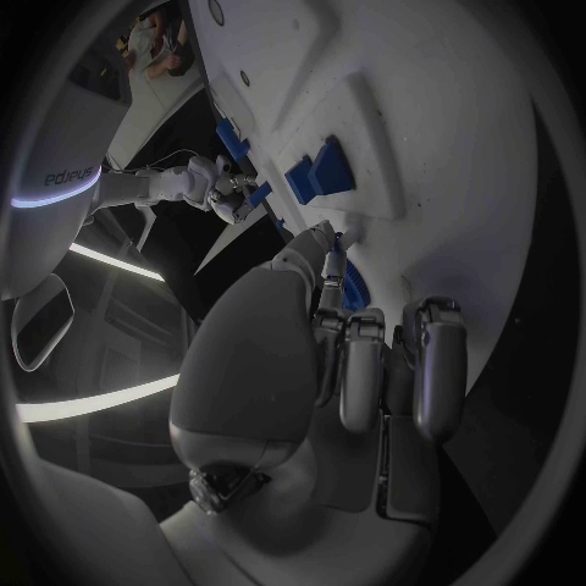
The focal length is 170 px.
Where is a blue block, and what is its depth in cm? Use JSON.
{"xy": [298, 180], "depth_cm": 9.9}
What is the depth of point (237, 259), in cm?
133.1
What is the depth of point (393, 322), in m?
0.141
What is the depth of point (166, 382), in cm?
120.0
